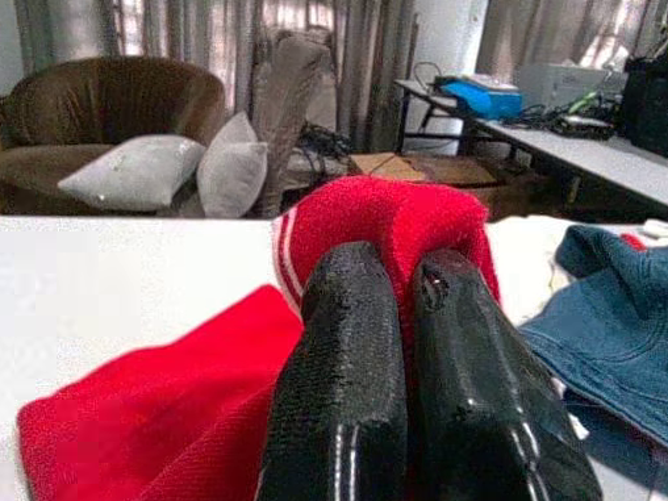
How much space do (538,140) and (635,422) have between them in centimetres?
112.5

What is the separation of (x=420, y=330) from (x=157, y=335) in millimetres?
411

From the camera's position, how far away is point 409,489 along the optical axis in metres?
0.07

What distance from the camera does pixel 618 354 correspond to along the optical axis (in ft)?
1.29

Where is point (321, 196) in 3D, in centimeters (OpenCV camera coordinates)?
(-0.3, -1.1, 11.2)

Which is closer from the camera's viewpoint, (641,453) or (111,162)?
(641,453)

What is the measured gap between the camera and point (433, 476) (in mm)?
62

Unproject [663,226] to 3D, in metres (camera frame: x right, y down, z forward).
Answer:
(0.480, -0.034, 0.764)

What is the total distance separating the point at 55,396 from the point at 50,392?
1.58 inches

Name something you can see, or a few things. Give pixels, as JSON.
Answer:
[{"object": "brown armchair", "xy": [100, 115]}]

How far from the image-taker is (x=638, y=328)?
428mm

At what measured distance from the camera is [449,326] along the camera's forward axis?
0.224ft

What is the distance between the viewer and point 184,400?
0.30 metres

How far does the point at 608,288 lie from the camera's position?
0.48m

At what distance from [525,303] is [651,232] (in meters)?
0.37

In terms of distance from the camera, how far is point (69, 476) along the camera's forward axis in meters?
0.29

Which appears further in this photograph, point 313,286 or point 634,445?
point 634,445

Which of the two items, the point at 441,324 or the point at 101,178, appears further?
the point at 101,178
